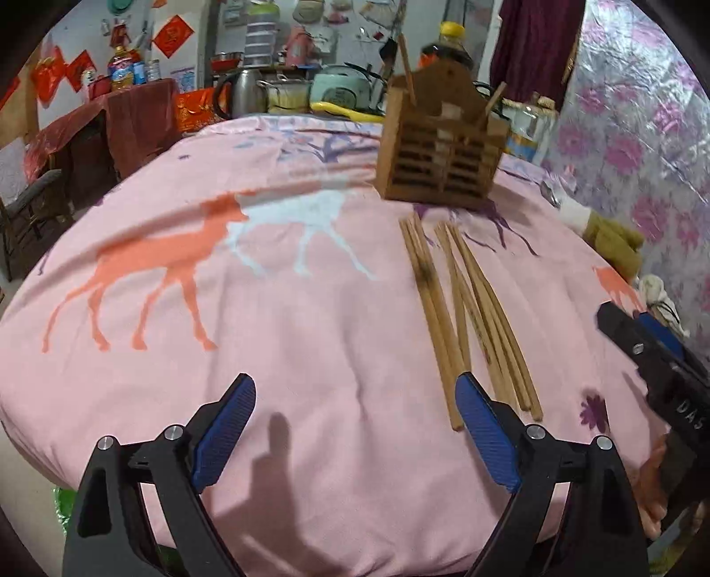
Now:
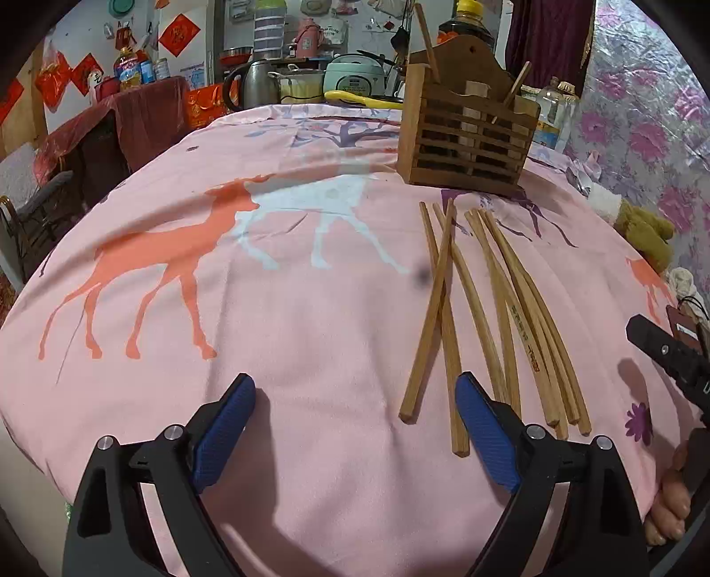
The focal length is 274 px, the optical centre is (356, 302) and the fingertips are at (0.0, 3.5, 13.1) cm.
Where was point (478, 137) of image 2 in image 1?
[450, 157]
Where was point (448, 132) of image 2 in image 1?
[422, 152]
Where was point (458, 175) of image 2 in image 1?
[430, 191]
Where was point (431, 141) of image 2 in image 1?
[407, 160]
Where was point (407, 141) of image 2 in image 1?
[384, 160]
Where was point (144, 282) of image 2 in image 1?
[146, 283]
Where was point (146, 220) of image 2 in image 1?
[144, 227]
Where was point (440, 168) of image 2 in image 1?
[414, 185]
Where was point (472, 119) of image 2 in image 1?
[445, 140]
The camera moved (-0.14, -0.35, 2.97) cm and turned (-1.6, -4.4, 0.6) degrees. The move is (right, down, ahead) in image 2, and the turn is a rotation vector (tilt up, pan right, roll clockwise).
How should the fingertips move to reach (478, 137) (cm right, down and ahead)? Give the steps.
Same point in image 1: (450, 157)
Lens distortion: too large to triangulate
Depth ≈ 23.0 cm
Right of the camera ≈ 12.9 cm
Down from the camera ≈ -17.4 cm
Offset = (right, down, depth) - fingertips = (12.9, -17.4, 23.0) - (0.0, 3.5, 13.1) = (12.9, -20.9, 9.9) cm
Would the fingertips close on that exact spot? no
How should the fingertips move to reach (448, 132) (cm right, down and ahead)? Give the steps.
Same point in image 1: (422, 152)
Lens distortion: too large to triangulate
Depth ≈ 22.7 cm
Right of the camera ≈ 9.3 cm
Down from the camera ≈ -17.2 cm
Offset = (right, down, depth) - fingertips = (9.3, -17.2, 22.7) - (0.0, 3.5, 13.1) = (9.3, -20.7, 9.6) cm
Would the fingertips close on that exact spot? no
